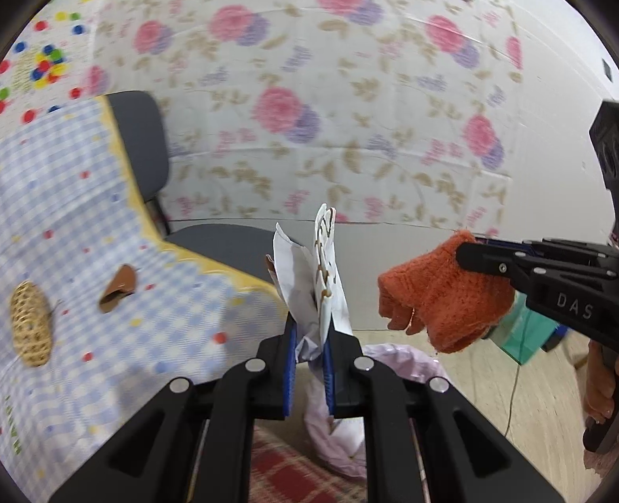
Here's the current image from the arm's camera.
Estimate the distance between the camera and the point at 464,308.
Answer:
129 mm
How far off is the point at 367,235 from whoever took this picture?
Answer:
625 mm
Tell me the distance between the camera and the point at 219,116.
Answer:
487 mm
